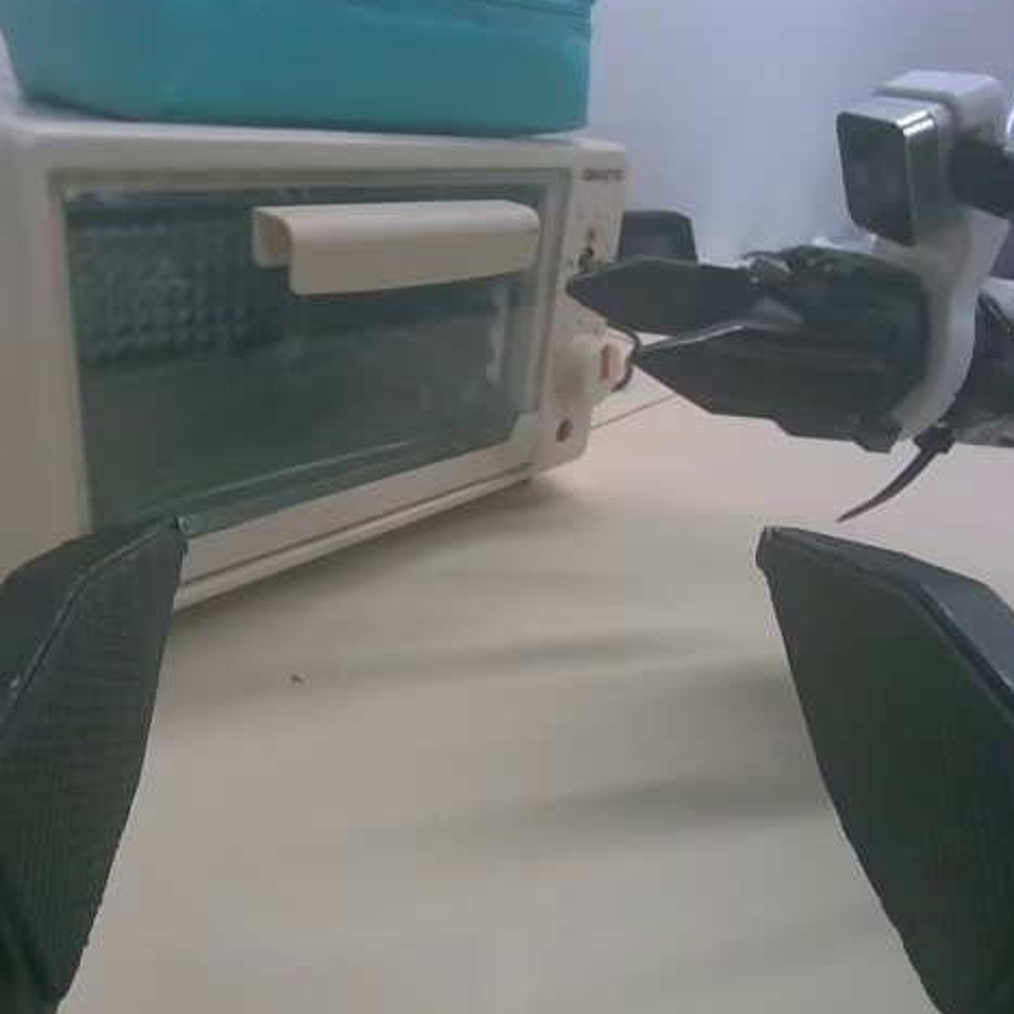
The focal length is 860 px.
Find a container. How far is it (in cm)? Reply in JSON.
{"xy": [404, 53], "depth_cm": 30.9}
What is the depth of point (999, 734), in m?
0.06
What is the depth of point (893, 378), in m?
0.29
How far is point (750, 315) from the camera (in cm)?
30.9
